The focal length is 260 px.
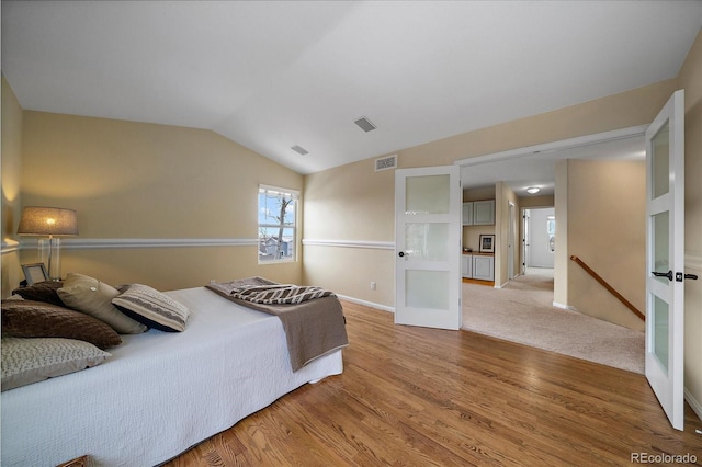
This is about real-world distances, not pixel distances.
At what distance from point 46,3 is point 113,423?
7.84ft

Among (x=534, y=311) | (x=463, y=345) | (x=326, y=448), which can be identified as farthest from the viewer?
(x=534, y=311)

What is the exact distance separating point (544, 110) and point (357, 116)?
188 cm

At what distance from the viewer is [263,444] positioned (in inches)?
55.7

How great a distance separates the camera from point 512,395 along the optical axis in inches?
72.7

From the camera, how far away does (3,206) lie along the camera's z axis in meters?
2.14

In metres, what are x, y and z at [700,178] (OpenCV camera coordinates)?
(2.21, -0.35, 1.64)

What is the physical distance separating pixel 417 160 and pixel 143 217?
3.59 m

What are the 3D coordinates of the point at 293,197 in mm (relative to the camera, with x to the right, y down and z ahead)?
(-1100, -681, 4965)

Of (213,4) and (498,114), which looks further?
(498,114)

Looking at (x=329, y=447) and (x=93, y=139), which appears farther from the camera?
(x=93, y=139)

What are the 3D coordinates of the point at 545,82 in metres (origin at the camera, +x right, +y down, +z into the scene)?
(1.66, -1.28, 2.21)

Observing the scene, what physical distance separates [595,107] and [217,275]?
15.8ft

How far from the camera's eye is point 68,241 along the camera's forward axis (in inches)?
111

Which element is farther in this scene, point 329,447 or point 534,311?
point 534,311

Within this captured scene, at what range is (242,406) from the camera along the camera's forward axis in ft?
5.18

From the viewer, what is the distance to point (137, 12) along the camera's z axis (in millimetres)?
1690

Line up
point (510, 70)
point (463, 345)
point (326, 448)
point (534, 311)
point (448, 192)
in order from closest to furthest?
point (326, 448) → point (510, 70) → point (463, 345) → point (448, 192) → point (534, 311)

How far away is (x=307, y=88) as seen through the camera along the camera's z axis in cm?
265

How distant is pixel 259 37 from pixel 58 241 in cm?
276

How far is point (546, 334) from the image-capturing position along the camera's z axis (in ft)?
9.67

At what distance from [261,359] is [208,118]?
315cm

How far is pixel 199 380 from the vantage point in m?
1.40
